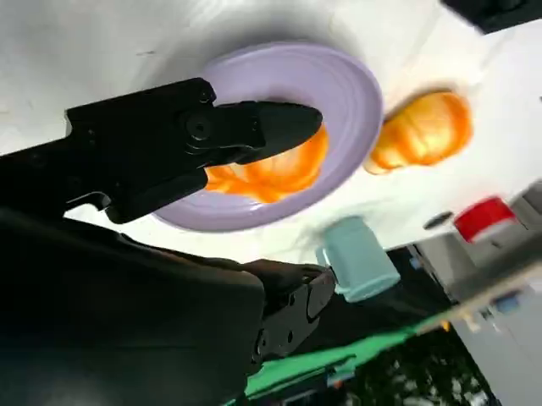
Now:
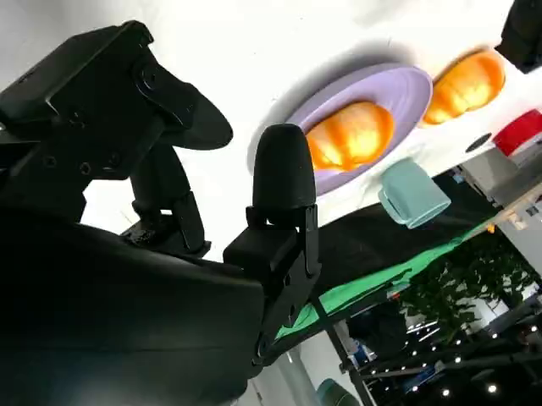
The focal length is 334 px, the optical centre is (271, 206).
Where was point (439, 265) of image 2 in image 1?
[390, 357]
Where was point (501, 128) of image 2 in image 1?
[462, 211]
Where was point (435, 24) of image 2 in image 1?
[393, 24]
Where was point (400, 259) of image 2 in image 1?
[342, 341]
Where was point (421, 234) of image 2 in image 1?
[369, 317]
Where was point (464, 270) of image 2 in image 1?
[415, 366]
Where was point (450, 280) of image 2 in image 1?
[399, 375]
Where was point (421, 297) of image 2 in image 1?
[368, 389]
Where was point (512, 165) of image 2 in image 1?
[470, 262]
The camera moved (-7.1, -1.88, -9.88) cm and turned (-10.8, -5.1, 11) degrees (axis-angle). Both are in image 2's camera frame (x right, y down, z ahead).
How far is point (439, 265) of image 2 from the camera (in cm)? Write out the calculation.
In image 1: (390, 357)
Lens distortion: small
Corrected for the turn = (390, 357) rotated by (10.8, 5.1, -11) degrees = (437, 264)
Shift in x = 437 - 439 = -2 px, too small to triangulate
Depth by eye ≈ 412.4 cm
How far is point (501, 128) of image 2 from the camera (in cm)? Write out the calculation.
In image 1: (462, 211)
Lens distortion: small
Corrected for the turn = (462, 211) rotated by (10.8, 5.1, -11) degrees = (500, 103)
Shift in y = 103 - 128 = -25 px
Pixels from centre = 103 - 206 = -103 px
Depth = (focal length * move down - pixels from centre * move ahead) / shift = (334 * (-1.88) - (-103) * (-9.88)) / (-25) = (-627.92 - 1017.64) / (-25) = -1645.56 / (-25) = 65.8 cm
